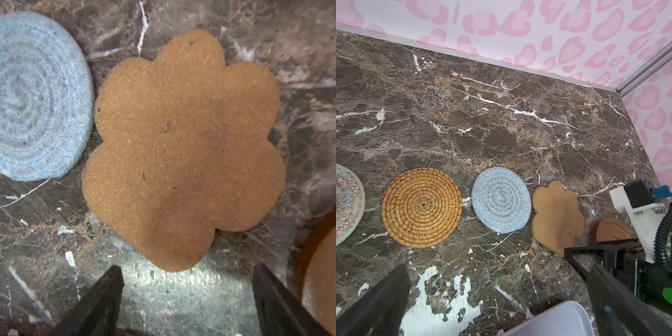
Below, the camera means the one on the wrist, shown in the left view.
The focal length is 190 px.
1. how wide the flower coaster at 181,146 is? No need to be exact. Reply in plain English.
Something like 12 cm.
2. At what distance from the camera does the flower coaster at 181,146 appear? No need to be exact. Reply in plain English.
11 cm, roughly.
